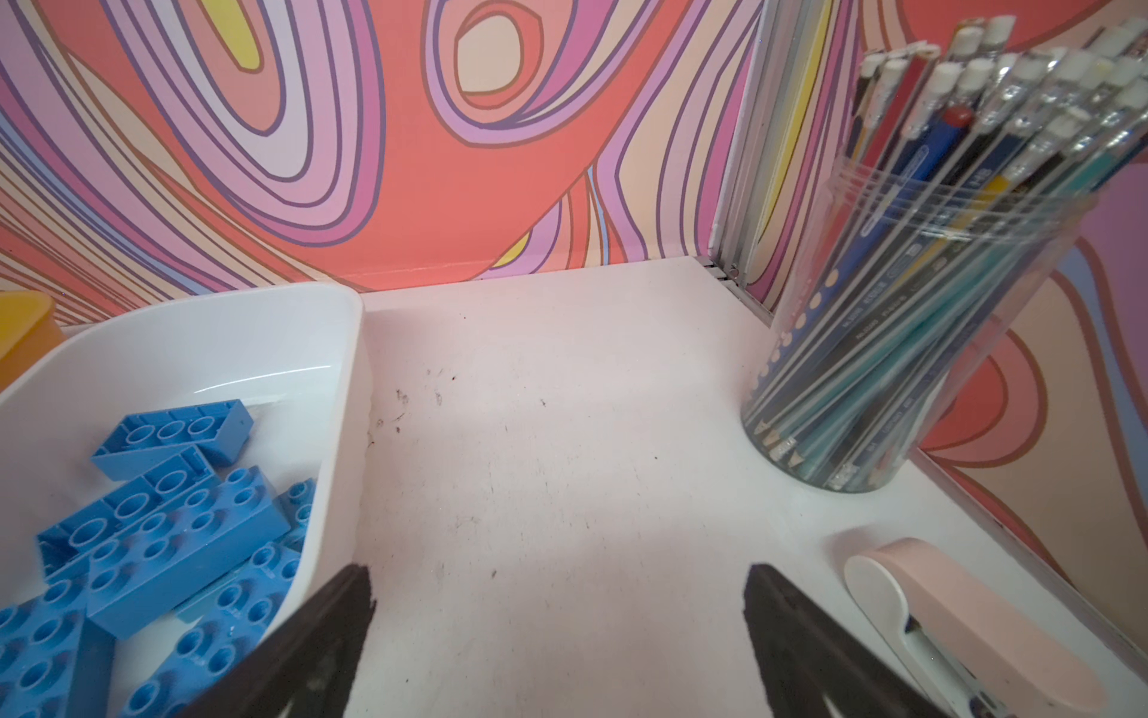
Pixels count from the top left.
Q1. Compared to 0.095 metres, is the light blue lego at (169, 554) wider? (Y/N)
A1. N

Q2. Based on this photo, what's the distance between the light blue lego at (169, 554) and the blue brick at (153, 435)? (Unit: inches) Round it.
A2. about 4 inches

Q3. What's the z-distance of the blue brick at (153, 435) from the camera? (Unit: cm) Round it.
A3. about 23 centimetres

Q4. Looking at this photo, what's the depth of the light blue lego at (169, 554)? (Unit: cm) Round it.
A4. about 17 centimetres

